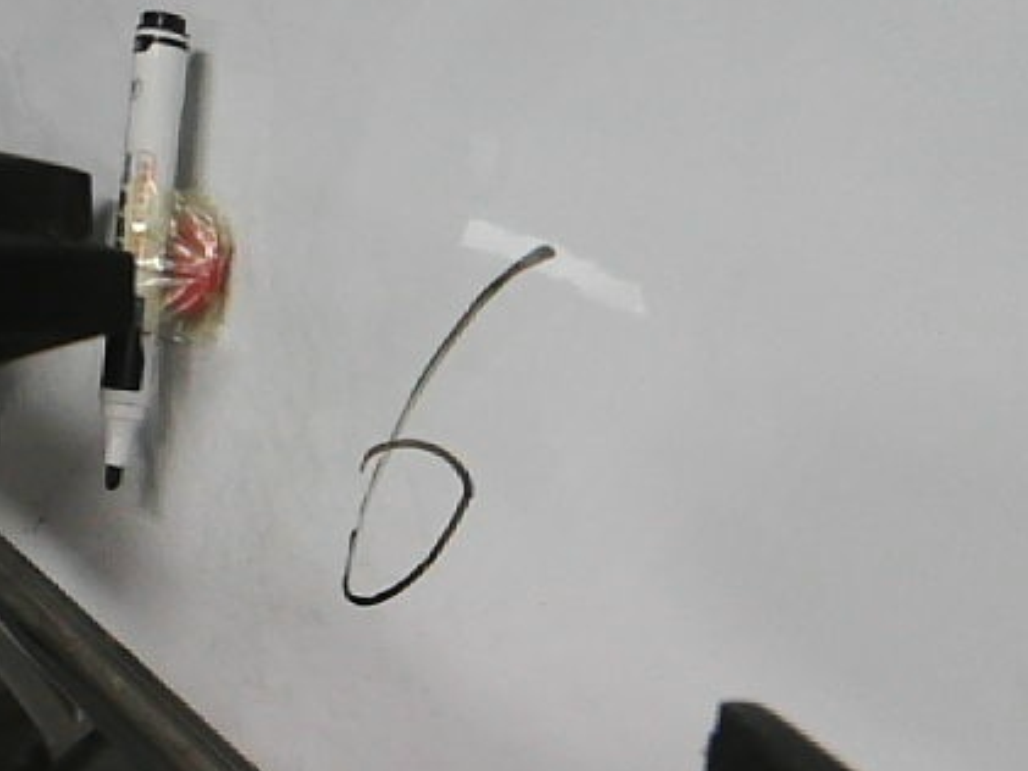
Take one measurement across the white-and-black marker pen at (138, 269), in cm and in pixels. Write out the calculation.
Physical size ≈ 13.7 cm
Edge pixels: (115, 487), (165, 14)
Size in pixels = √((165 - 115)² + (487 - 14)²) = 476 px
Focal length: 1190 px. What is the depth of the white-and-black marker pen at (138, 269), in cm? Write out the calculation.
Depth = focal length × physical size / size in pixels = 1190 × 13.7 / 476 = 34.2 cm
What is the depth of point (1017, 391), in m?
0.21
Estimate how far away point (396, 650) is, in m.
0.31
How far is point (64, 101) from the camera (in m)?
0.42
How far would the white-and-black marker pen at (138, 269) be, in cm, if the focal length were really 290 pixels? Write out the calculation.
Depth = focal length × physical size / size in pixels = 290 × 13.7 / 476 = 8.3 cm
